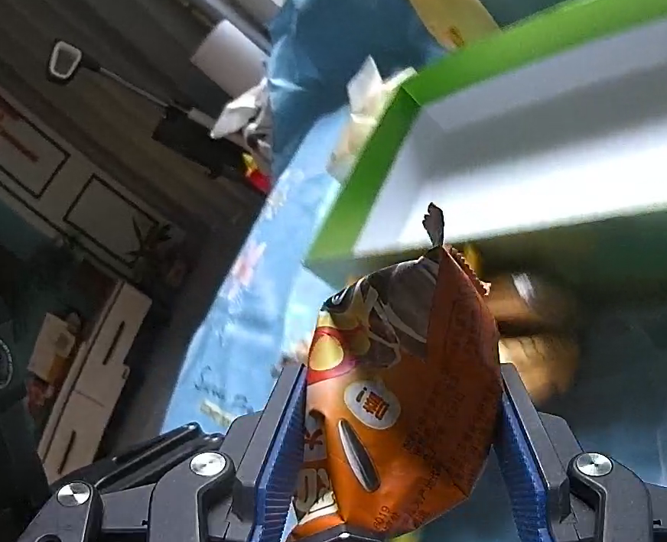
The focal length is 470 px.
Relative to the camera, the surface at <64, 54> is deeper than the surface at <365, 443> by 43.0 in.
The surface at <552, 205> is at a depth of 10.7 in.
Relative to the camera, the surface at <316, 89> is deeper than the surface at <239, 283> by 7.7 in.
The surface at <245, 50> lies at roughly 47.6 in from the camera.
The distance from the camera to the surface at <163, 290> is 92.5 in.
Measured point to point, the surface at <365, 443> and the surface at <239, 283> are 20.1 in apart.
